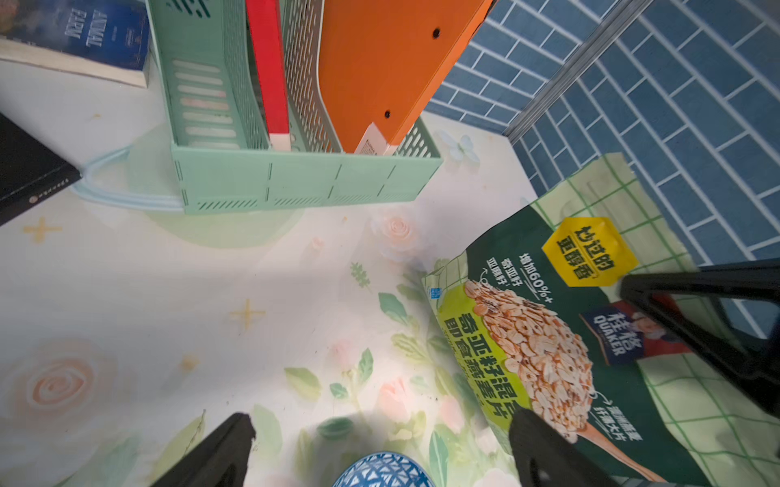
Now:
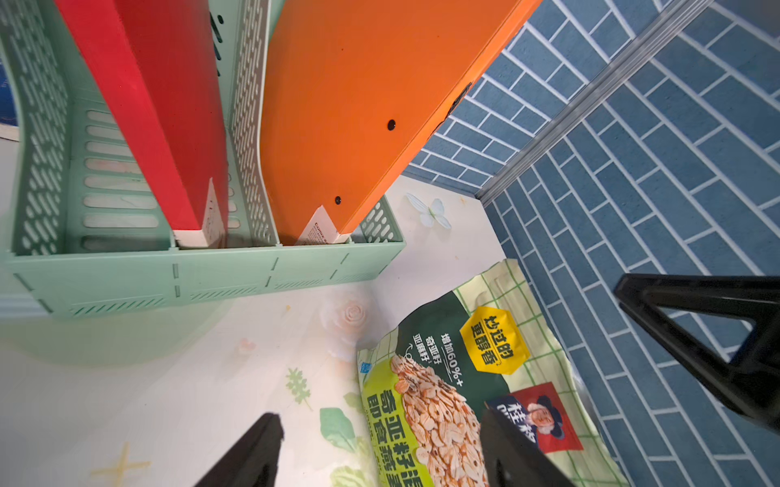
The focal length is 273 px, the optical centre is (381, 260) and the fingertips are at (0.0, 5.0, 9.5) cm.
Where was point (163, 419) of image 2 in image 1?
[268, 286]
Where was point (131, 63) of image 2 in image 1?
out of view
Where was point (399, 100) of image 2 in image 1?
[443, 8]
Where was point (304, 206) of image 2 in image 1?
[357, 125]
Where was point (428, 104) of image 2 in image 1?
[469, 8]
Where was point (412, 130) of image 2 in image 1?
[455, 34]
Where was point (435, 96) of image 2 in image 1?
out of view
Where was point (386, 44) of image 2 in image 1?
out of view
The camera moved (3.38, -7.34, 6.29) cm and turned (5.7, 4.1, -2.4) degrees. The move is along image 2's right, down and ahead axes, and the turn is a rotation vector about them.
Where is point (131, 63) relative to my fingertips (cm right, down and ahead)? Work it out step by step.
Same point in image 1: out of view, so can't triangulate
Depth by eye: about 12.3 cm
Right of the camera: about -11.2 cm
Down from the camera: about -8.4 cm
Offset = (right, down, depth) - fingertips = (-11.2, -8.4, 12.3) - (0.0, 5.0, 9.5) = (-11.2, -13.4, 2.8) cm
Would closing now pinch that exact spot? no
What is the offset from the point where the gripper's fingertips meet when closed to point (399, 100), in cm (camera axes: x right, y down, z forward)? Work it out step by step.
Same point in image 1: (443, 8)
Lens distortion: small, but non-square pixels can throw off triangulation
Depth by eye: about 22.2 cm
Right of the camera: about 1.5 cm
Down from the camera: about -12.3 cm
Offset = (right, down, depth) - fingertips = (1.5, -12.3, 22.2) - (0.0, 5.0, 9.5) = (1.5, -17.3, 12.7) cm
Would closing now pinch that exact spot? no
